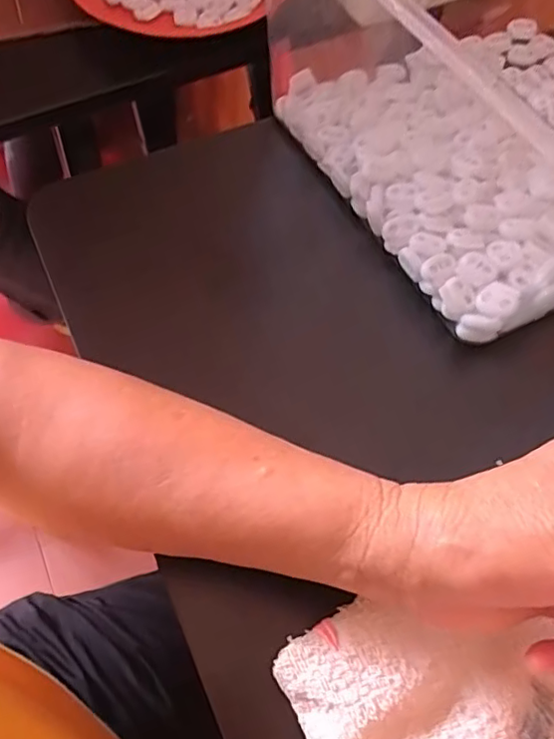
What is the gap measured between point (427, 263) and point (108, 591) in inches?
13.99

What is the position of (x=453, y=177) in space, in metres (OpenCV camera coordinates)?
(0.110, -0.119, 0.418)

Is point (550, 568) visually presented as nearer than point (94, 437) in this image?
Yes

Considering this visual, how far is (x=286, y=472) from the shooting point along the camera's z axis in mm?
240

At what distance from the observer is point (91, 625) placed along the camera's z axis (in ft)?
1.360

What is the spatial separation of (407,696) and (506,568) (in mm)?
82

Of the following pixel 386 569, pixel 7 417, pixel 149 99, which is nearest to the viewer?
pixel 386 569

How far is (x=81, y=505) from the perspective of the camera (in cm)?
24.5

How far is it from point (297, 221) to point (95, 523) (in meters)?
0.275

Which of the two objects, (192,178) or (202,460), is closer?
(202,460)

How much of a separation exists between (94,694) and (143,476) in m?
0.251

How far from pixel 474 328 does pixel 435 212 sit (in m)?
0.085

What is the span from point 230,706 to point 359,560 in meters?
0.161

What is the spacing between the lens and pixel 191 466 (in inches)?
9.61

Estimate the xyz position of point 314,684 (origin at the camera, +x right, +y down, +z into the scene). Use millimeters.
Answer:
(16, 140, 240)

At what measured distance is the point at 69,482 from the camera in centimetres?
24.5

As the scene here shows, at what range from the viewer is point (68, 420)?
0.251 metres

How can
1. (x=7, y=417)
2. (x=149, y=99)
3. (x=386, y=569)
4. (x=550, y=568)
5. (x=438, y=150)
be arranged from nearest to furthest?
1. (x=550, y=568)
2. (x=386, y=569)
3. (x=7, y=417)
4. (x=438, y=150)
5. (x=149, y=99)

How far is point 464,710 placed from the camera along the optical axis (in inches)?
9.74

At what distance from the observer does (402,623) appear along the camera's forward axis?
26.1cm

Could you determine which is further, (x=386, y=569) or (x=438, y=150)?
(x=438, y=150)

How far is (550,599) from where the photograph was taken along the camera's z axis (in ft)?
0.686

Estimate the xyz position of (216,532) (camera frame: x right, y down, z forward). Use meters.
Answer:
(-0.027, 0.072, 0.242)
